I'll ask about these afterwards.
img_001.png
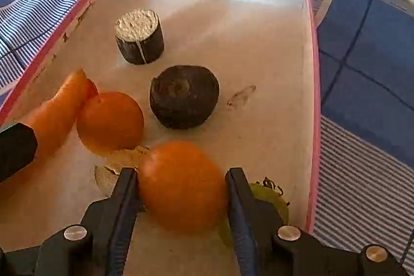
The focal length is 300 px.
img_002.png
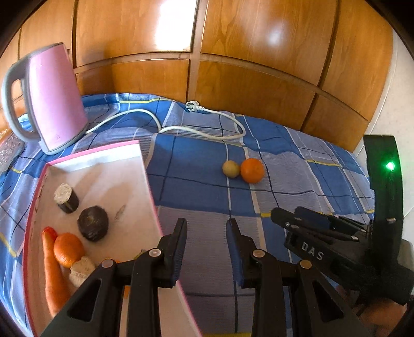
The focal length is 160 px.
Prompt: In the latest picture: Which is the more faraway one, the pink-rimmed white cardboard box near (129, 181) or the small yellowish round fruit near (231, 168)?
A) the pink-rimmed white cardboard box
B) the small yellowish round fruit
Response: B) the small yellowish round fruit

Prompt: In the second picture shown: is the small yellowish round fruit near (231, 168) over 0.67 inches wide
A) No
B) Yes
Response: B) Yes

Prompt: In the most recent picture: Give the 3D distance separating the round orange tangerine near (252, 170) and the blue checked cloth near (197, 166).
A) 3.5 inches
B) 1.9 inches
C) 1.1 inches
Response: A) 3.5 inches

